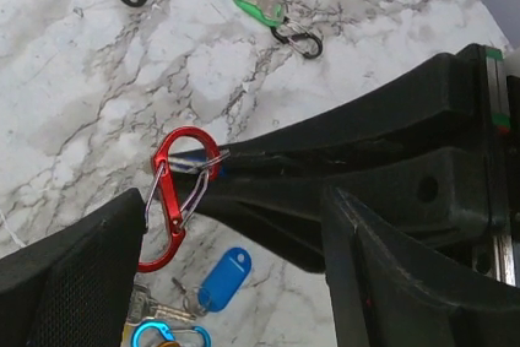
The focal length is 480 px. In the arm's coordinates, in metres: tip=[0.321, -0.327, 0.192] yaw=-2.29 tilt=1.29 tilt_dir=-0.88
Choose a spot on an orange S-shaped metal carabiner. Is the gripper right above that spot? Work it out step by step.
Orange S-shaped metal carabiner: pixel (173, 215)
Going straight down, the gripper lands at: (104, 261)
Gap right in the picture ~ -0.013 m (measured parallel to the ground, though from here the point appears right of the landing spot)
Gap up in the picture ~ -0.003 m
Picture right, in the arm's axes = (cos(yaw), sin(yaw)) = (cos(-2.29), sin(-2.29)) = (-0.659, -0.752)
Picture up, in the arm's axes = (-sin(yaw), cos(yaw)) = (0.752, -0.659)
Move = gap right * picture right + gap up * picture up = -0.013 * (-0.659, -0.752) + (-0.003) * (0.752, -0.659) = (0.006, 0.012) m
Goal = tip + move = (0.321, -0.327) + (0.006, 0.012) = (0.327, -0.315) m
Distance to move = sqrt(0.006**2 + 0.012**2) = 0.013 m
Lined up (within 0.02 m)? 0.013 < 0.02, so yes
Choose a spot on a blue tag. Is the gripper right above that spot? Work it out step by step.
Blue tag: pixel (225, 278)
Going straight down, the gripper lands at: (104, 261)
Gap right in the picture ~ 0.080 m
Gap up in the picture ~ -0.007 m
Picture right, in the arm's axes = (cos(yaw), sin(yaw)) = (cos(-2.29), sin(-2.29)) = (-0.659, -0.752)
Picture up, in the arm's axes = (-sin(yaw), cos(yaw)) = (0.752, -0.659)
Move = gap right * picture right + gap up * picture up = 0.080 * (-0.659, -0.752) + (-0.007) * (0.752, -0.659) = (-0.058, -0.056) m
Goal = tip + move = (0.321, -0.327) + (-0.058, -0.056) = (0.263, -0.383) m
Distance to move = sqrt((-0.058)**2 + (-0.056)**2) = 0.081 m
Lined up (within 0.02 m)? 0.081 >= 0.02, so no
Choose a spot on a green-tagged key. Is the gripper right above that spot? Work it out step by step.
Green-tagged key: pixel (266, 9)
Going straight down, the gripper lands at: (104, 261)
Gap right in the picture ~ 0.109 m
Gap up in the picture ~ 0.212 m
Picture right, in the arm's axes = (cos(yaw), sin(yaw)) = (cos(-2.29), sin(-2.29)) = (-0.659, -0.752)
Picture up, in the arm's axes = (-sin(yaw), cos(yaw)) = (0.752, -0.659)
Move = gap right * picture right + gap up * picture up = 0.109 * (-0.659, -0.752) + 0.212 * (0.752, -0.659) = (0.088, -0.222) m
Goal = tip + move = (0.321, -0.327) + (0.088, -0.222) = (0.409, -0.549) m
Distance to move = sqrt(0.088**2 + (-0.222)**2) = 0.239 m
Lined up (within 0.02 m)? 0.239 >= 0.02, so no
